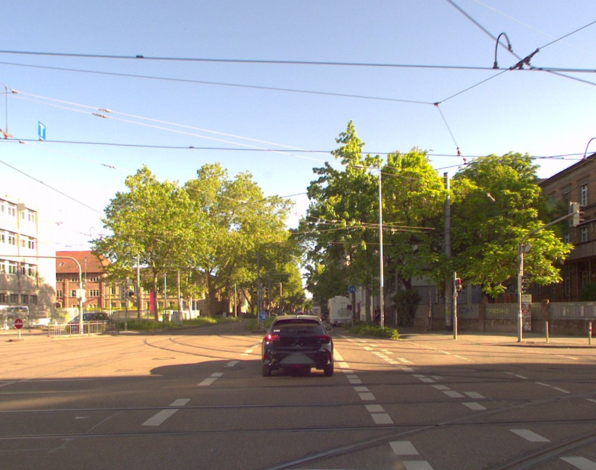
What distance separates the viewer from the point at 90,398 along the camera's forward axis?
7.42 metres

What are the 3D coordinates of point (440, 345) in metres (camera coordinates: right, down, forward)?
(6.04, 4.63, 17.32)

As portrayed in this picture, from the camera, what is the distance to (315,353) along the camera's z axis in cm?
888

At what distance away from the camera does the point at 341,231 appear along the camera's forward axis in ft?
89.2

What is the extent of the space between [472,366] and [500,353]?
366 centimetres

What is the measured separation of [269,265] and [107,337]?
3379 centimetres

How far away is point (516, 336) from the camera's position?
2061cm

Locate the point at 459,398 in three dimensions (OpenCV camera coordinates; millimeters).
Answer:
(2786, 2765, 6892)

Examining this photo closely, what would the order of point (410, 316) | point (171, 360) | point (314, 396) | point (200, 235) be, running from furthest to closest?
1. point (200, 235)
2. point (410, 316)
3. point (171, 360)
4. point (314, 396)

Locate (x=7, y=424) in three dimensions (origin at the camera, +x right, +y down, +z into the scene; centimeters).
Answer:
(-426, 273, 581)

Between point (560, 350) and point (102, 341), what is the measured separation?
912 inches

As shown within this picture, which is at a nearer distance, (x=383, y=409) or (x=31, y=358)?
(x=383, y=409)

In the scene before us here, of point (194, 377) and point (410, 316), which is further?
point (410, 316)

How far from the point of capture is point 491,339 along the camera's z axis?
1988 centimetres

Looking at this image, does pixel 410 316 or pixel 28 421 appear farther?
pixel 410 316

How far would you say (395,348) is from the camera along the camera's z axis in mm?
15956

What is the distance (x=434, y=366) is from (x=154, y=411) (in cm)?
736

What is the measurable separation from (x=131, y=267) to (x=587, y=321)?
126 ft

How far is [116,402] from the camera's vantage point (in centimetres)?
714

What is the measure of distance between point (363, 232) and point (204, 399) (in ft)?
73.3

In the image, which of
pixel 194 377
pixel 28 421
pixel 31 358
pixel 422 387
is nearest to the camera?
pixel 28 421

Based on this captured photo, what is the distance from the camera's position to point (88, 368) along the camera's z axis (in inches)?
467

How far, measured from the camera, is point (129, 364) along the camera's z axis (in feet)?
40.7
